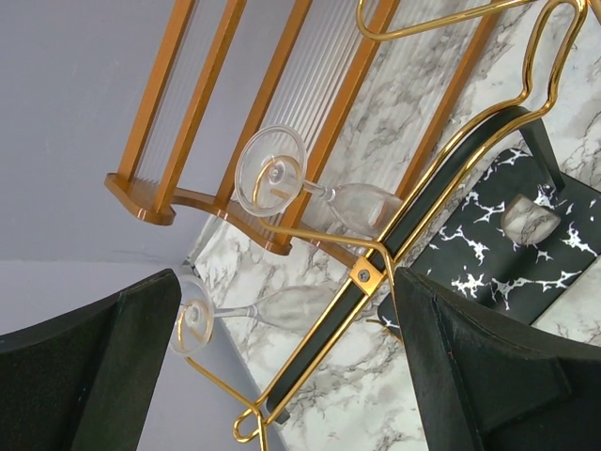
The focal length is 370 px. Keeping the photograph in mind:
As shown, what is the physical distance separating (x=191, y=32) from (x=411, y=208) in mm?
293

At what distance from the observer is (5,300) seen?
0.528 m

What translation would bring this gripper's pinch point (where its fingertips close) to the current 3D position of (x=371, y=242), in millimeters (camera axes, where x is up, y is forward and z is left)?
(11, 60, -45)

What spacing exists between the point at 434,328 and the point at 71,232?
0.668 m

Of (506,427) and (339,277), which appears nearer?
(506,427)

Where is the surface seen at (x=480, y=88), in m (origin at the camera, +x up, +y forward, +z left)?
(0.177, 0.456, -0.221)

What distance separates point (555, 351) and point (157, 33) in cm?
55.3

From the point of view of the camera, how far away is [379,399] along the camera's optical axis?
19.42 inches

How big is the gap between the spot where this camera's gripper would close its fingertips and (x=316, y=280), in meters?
0.436

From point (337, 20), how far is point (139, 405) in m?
0.441

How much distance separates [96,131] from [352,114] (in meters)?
0.379

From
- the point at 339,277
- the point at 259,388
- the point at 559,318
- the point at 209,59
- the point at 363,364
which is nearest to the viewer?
the point at 209,59

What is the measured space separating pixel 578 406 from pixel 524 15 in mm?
523

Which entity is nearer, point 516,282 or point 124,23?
point 516,282

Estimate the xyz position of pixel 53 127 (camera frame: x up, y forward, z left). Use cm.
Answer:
(13.9, 48.9, 33.7)

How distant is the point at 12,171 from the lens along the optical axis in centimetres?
50.0

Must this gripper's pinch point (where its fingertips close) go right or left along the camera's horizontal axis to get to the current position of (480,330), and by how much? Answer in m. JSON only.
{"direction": "right", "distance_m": 0.047}

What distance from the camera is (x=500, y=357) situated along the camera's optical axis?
0.071 metres

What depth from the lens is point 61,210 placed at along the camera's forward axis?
580 millimetres

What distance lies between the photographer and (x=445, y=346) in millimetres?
98

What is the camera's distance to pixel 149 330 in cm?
11.9

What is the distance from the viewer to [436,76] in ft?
1.622

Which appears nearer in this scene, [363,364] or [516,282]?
[516,282]

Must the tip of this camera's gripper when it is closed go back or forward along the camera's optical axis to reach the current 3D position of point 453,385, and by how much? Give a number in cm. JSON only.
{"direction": "back", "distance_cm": 5.6}

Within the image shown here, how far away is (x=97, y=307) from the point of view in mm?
99

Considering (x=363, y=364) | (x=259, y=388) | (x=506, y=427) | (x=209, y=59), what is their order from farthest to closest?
(x=259, y=388)
(x=363, y=364)
(x=209, y=59)
(x=506, y=427)

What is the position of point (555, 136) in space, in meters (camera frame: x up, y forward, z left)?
(0.103, 0.402, -0.278)
